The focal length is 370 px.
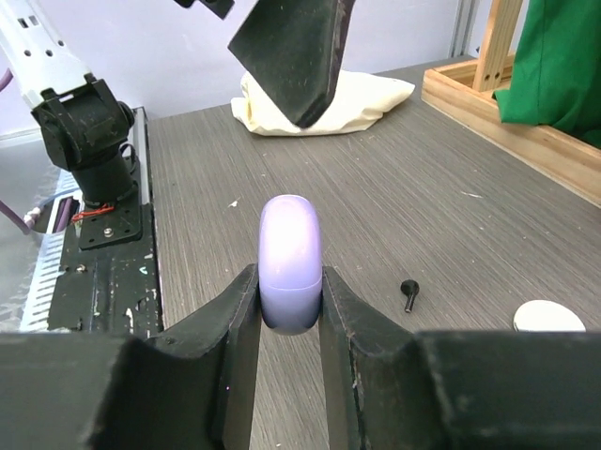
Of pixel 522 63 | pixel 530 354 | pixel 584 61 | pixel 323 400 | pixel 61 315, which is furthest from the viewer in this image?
pixel 522 63

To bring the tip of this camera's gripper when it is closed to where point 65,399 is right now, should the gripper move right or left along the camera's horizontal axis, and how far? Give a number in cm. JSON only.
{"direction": "left", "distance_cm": 1.7}

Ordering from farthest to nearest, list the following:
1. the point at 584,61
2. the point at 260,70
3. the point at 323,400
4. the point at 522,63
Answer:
1. the point at 522,63
2. the point at 584,61
3. the point at 323,400
4. the point at 260,70

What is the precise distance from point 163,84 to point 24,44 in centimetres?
37.4

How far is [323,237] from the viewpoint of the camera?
410mm

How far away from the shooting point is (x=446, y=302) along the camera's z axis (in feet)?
1.094

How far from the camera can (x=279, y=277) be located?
109 mm

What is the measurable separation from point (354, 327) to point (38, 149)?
2.362 feet

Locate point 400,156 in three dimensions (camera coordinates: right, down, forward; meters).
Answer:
(0.149, -0.104, 0.522)

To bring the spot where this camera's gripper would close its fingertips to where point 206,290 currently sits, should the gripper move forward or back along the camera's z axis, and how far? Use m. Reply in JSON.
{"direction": "forward", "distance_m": 0.217}

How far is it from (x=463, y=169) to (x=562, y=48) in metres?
0.165

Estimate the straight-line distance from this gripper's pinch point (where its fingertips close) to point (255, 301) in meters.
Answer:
0.033

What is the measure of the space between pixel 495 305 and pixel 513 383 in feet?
1.119

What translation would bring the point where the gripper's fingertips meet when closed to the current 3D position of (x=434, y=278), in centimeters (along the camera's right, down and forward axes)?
(13.6, 3.0, 20.5)

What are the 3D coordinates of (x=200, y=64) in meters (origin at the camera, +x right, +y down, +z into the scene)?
(-0.183, -0.319, 0.707)

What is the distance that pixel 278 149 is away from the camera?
0.563m

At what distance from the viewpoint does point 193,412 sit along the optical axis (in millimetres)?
57

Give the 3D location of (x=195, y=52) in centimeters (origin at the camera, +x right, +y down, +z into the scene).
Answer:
(-18.8, -33.5, 69.1)

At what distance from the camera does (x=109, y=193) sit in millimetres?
457

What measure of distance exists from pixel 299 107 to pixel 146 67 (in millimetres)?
697

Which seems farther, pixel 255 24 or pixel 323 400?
pixel 323 400

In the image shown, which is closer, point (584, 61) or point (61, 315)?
point (61, 315)

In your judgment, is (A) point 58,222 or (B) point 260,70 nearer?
(B) point 260,70

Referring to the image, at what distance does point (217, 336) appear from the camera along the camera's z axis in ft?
0.253

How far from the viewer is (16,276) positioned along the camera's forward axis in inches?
15.66

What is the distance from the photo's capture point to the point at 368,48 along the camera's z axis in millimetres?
797

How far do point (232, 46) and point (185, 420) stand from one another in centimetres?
13.1
